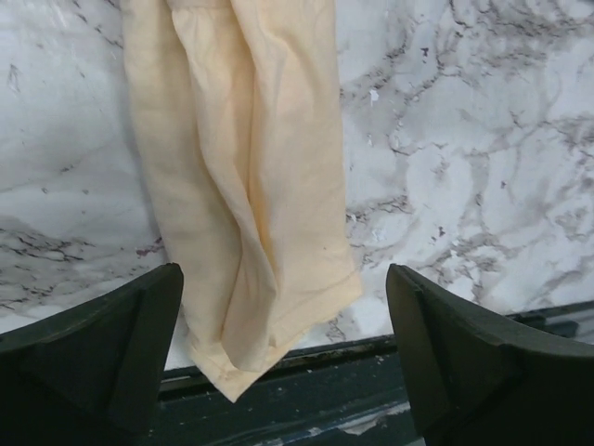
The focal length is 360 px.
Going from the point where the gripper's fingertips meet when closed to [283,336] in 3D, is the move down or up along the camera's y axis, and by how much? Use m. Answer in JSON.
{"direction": "down", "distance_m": 0.042}

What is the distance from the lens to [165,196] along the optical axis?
17.6 cm

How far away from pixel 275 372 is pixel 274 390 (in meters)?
0.016

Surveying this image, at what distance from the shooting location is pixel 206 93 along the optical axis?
0.147 meters

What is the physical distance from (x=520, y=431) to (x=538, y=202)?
36.2 centimetres

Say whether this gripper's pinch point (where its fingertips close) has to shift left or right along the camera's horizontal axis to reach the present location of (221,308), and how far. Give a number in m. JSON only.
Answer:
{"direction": "left", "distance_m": 0.038}

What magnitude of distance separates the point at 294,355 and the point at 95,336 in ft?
0.640

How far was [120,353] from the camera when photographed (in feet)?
0.317

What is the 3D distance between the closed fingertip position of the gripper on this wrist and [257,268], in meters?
0.036

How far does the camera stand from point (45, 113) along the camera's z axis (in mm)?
143

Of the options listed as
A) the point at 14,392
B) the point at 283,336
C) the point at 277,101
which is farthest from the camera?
the point at 283,336

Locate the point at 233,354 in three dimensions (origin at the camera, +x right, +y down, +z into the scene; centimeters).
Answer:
(-3.6, 6.8, 19.5)

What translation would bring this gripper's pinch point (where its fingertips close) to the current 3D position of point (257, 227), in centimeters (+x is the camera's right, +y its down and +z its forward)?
(-1.4, -1.9, 2.8)

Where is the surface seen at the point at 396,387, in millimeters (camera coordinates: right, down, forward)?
(91, 151, 342)

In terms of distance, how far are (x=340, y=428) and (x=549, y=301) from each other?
0.325m

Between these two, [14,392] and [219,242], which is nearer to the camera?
[14,392]

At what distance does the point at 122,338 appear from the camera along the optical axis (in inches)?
3.84

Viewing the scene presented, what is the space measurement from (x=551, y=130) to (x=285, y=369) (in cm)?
31.4

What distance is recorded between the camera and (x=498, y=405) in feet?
0.216

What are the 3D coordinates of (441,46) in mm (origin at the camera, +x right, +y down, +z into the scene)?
(91, -116, 232)

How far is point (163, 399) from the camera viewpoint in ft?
0.718

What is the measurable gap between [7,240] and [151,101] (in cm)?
8.4

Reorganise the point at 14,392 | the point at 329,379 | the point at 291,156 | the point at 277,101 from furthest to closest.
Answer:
the point at 329,379 → the point at 291,156 → the point at 277,101 → the point at 14,392

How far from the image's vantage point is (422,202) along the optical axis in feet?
0.896

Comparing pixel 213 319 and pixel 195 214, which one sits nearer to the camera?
pixel 195 214

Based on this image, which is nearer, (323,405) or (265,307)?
(265,307)

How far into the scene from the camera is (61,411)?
73 mm
